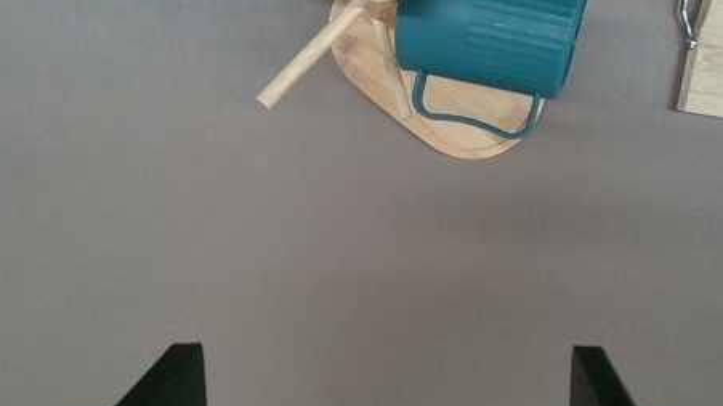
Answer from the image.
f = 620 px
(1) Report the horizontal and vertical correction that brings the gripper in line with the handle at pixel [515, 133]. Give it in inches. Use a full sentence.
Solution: To face the handle at pixel [515, 133] head-on, the hand should translate 3.7 inches right and 1.5 inches up.
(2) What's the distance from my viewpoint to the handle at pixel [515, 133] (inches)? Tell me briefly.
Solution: The handle at pixel [515, 133] sits 23.4 inches from the camera.
